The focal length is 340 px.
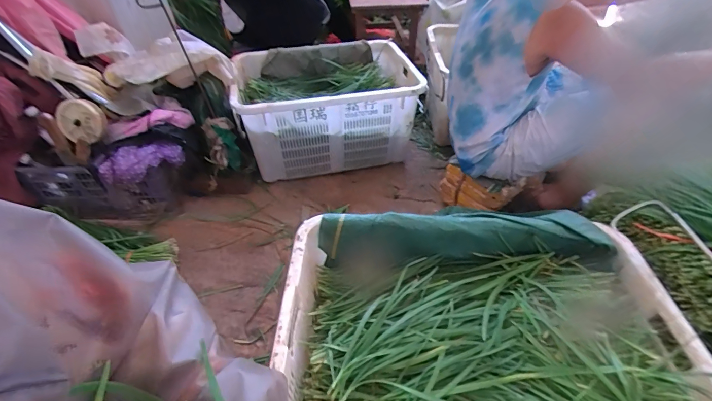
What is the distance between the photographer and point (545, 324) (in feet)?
2.053

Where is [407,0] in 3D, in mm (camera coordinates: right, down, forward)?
(255, -990, 1701)

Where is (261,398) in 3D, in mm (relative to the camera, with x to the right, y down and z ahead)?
(-78, 164, 286)

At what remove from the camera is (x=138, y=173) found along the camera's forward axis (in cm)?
100.5

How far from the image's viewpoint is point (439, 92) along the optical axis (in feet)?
4.257

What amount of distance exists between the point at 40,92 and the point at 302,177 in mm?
785

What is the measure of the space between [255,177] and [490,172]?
0.810 m

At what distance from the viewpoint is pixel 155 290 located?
0.285 meters

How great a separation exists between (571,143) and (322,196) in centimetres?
80.1

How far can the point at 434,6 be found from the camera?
1597mm

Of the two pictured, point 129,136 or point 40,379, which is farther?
point 129,136

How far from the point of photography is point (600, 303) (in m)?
0.632

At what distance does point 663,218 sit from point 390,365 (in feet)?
1.923

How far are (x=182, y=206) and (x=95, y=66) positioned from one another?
1.649ft

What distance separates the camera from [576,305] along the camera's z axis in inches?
25.29

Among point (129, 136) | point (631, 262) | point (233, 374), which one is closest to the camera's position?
point (233, 374)

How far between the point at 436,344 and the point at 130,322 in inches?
19.35

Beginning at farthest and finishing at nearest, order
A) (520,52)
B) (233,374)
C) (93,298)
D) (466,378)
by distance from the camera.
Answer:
(520,52), (466,378), (233,374), (93,298)

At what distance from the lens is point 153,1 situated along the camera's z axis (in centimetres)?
88.7

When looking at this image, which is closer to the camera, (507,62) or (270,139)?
(507,62)

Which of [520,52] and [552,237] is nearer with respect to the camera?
[552,237]

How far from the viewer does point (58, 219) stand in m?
0.248

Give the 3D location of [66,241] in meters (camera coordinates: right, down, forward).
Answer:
(-0.209, 0.030, 0.247)
